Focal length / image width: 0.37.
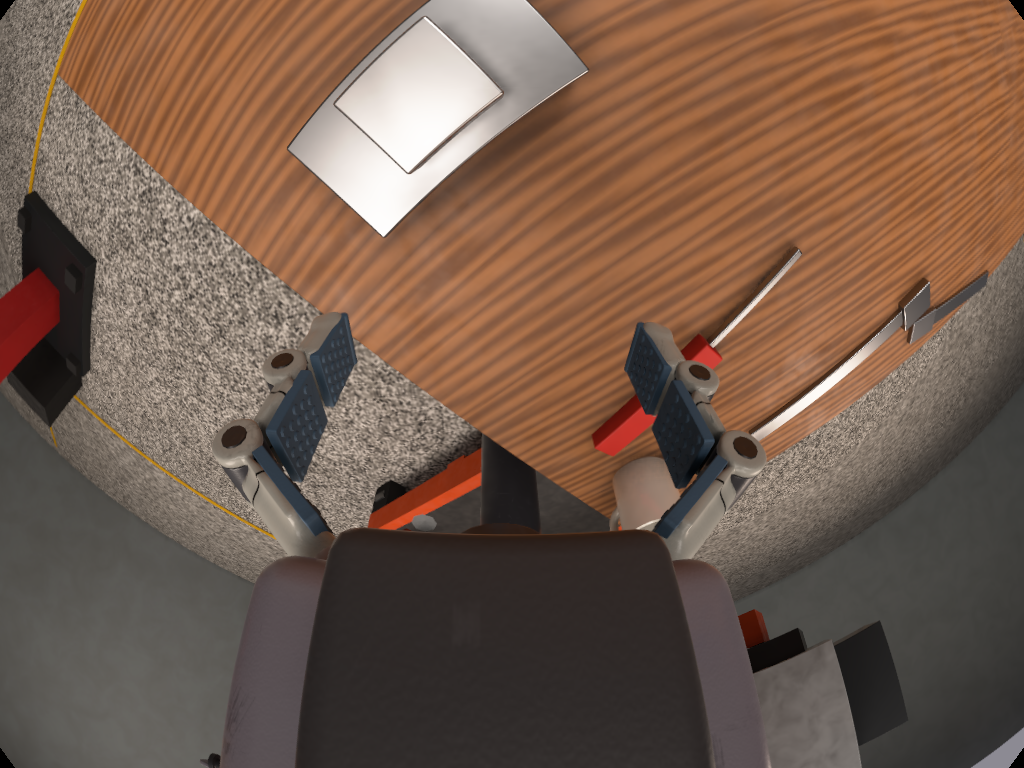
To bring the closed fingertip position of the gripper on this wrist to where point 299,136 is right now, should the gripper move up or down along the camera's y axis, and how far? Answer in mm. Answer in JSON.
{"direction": "up", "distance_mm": 120}

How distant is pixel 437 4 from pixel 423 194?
10.9 centimetres

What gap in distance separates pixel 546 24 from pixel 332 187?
5.73 inches

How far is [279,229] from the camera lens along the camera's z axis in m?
0.23

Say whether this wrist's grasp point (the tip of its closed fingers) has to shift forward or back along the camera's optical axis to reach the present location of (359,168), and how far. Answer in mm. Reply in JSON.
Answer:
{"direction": "forward", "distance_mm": 34}

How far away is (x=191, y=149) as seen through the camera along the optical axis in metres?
0.17

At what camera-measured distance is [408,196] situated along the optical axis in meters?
0.19

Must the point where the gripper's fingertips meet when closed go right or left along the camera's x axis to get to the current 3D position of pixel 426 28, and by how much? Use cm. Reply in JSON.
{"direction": "left", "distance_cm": 3.0}

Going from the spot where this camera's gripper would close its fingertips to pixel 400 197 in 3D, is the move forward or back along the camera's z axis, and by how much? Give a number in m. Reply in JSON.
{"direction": "forward", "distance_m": 0.047}

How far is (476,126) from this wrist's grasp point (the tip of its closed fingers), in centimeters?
11.9

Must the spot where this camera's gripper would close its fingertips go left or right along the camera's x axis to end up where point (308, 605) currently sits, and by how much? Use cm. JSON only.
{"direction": "left", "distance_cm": 2.0}

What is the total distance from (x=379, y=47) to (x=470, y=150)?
0.08 meters

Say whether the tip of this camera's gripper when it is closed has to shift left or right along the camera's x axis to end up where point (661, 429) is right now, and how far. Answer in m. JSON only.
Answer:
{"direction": "right", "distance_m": 0.055}

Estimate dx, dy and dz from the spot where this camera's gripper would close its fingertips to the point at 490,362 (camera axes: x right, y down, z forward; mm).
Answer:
(-11, -1, 180)

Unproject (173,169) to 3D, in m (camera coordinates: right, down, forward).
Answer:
(-0.269, -0.171, 0.179)

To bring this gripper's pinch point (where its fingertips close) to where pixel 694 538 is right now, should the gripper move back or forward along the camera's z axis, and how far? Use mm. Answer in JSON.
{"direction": "back", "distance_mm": 65}

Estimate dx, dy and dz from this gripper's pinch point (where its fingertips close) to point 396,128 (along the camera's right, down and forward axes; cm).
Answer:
(-4.5, -9.9, 0.1)

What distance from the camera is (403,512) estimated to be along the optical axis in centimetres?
154.9

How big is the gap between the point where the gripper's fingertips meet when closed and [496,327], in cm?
16.0

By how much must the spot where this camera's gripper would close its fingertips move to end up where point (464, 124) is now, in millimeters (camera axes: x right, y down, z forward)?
(-14, -100, 3)
